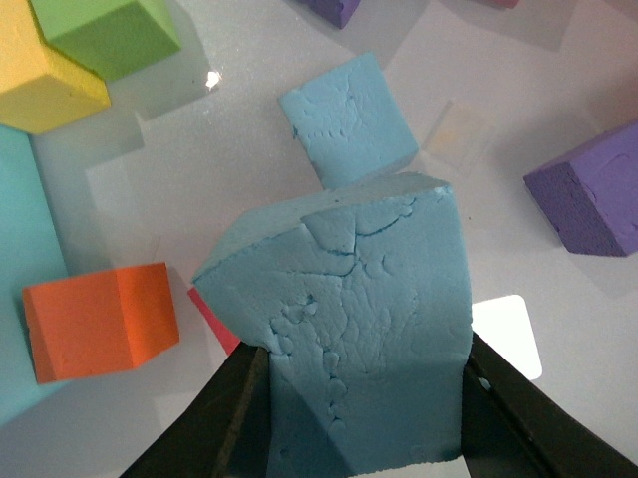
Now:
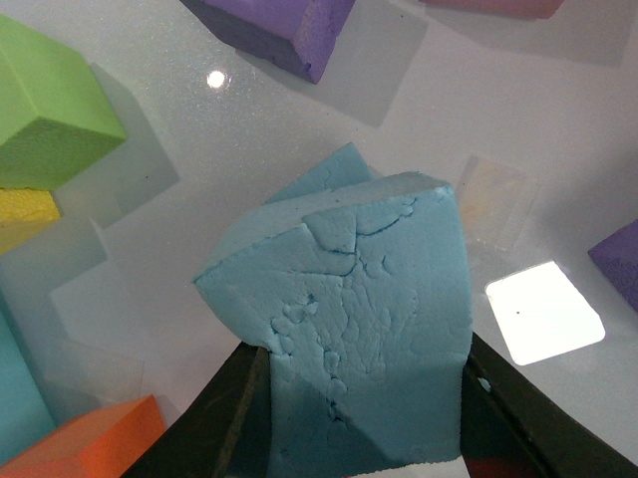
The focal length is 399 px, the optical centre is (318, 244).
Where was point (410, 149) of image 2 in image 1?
[404, 89]
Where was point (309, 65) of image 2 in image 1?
[342, 6]
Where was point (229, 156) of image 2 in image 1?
[263, 76]
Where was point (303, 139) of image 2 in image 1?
[324, 71]
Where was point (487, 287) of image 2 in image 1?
hidden
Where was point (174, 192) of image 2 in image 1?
[213, 98]
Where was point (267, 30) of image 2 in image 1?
out of view
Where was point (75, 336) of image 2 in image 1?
[102, 208]
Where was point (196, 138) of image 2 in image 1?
[238, 58]
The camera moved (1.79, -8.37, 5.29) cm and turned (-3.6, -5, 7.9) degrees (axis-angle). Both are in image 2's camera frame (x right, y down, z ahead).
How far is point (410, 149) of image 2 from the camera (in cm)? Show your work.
In image 1: (404, 89)
Lens distortion: small
Without the rotation = (404, 89) rotated by (3.6, 5, -7.9) degrees = (419, 42)
Shift in y = 42 - 149 = -107 px
Pixels from centre = 42 - 244 = -202 px
Depth = (focal length × move down - pixels from centre × move ahead) / shift = (399 × (-8.37) - (-202) × 5.29) / (-107) = (-3339.63 - (-1068.58)) / (-107) = -2271.05 / (-107) = 21.2 cm
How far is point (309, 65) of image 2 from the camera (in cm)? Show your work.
In image 1: (342, 6)
Lens distortion: small
Without the rotation = (342, 6) rotated by (3.6, 5, -7.9) degrees = (342, -34)
Shift in y = -34 - 65 = -99 px
Pixels from centre = -34 - 244 = -278 px
Depth = (focal length × move down - pixels from centre × move ahead) / shift = (399 × (-8.37) - (-278) × 5.29) / (-99) = (-3339.63 - (-1470.62)) / (-99) = -1869.01 / (-99) = 18.9 cm
